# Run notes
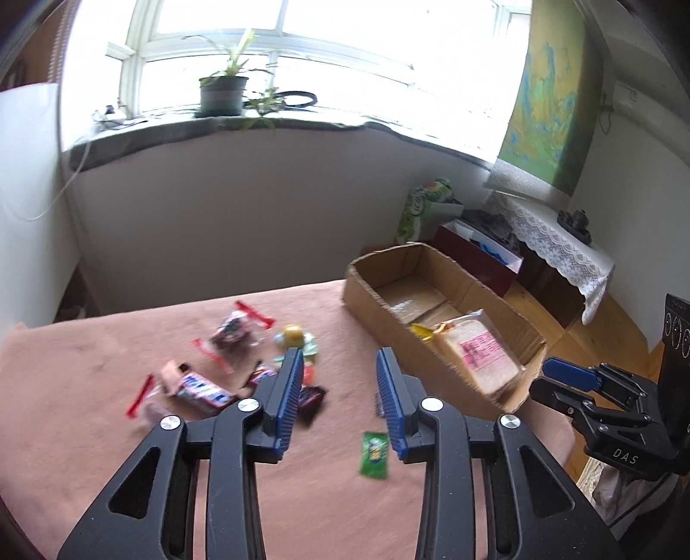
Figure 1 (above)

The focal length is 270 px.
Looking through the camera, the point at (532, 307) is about 0.91 m away.
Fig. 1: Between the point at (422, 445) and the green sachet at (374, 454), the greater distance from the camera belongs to the green sachet at (374, 454).
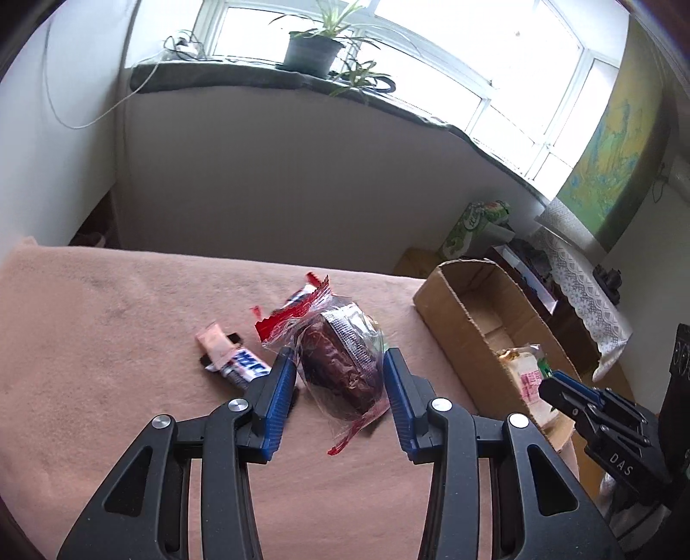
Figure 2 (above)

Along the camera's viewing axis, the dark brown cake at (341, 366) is 0.11 m out.
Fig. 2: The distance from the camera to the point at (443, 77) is 1.09 m.
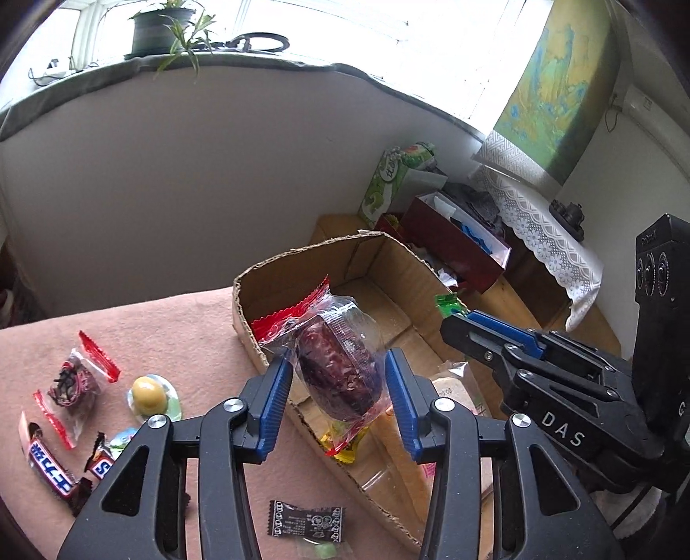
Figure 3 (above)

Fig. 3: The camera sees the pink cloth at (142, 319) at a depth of 0.18 m.
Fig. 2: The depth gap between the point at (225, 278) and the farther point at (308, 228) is 0.53 m.
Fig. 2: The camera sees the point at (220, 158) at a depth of 0.55 m.
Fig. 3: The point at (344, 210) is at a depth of 0.84 m.
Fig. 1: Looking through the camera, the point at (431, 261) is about 0.41 m away.
